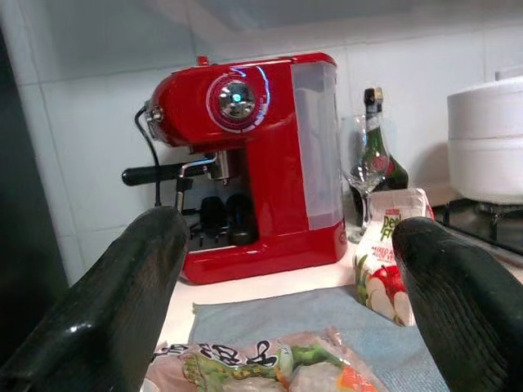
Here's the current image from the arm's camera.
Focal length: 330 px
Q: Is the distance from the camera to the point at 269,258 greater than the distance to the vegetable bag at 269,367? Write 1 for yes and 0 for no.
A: 1
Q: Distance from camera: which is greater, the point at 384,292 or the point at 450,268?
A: The point at 384,292.
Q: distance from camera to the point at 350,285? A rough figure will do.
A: Approximately 383 mm.
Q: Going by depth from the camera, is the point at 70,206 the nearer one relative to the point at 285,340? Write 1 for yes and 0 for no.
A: 0
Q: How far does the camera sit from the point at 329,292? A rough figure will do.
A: Approximately 373 mm.
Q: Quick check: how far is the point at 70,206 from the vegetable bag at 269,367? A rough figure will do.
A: Approximately 562 mm.
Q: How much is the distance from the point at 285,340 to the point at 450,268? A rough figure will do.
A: Approximately 202 mm.
